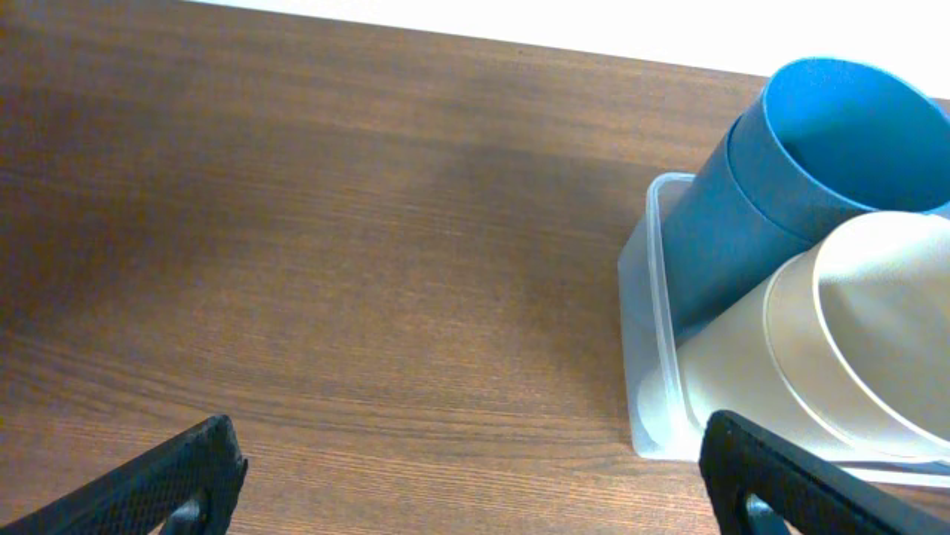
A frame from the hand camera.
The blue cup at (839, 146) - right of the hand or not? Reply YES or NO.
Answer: YES
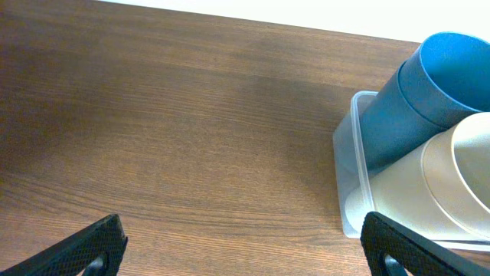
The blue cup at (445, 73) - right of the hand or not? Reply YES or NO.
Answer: YES
